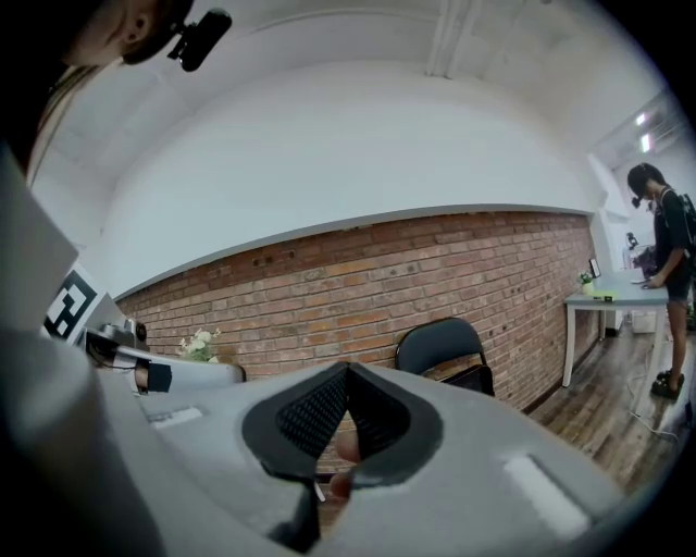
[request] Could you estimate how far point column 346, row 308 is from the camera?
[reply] 71.9 centimetres from the camera.
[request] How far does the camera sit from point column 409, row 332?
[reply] The depth is 65.9 centimetres.
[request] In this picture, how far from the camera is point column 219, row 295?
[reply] 73.3 centimetres, roughly.
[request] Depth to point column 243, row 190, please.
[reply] Around 62.0 centimetres.
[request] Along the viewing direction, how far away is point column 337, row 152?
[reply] Estimated at 63.2 centimetres.
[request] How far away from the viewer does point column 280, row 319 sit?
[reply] 71.9 centimetres, roughly.
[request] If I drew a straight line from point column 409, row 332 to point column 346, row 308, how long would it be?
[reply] Somewhere around 28.9 centimetres.
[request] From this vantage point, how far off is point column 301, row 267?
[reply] Close to 73.7 centimetres.
